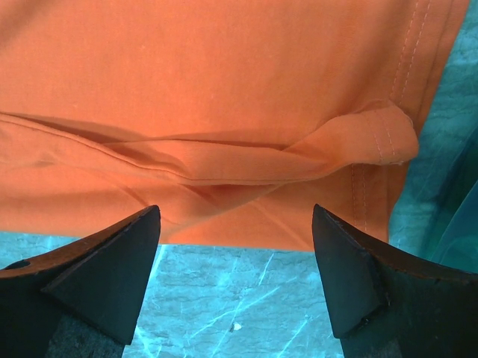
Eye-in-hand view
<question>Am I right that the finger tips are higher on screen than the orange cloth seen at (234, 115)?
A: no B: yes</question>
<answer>A</answer>
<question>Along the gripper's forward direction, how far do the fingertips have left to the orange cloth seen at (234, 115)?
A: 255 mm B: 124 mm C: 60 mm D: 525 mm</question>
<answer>C</answer>
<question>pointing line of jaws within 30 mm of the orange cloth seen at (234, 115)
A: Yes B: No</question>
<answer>A</answer>
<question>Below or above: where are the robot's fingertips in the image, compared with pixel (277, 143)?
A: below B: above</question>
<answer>A</answer>
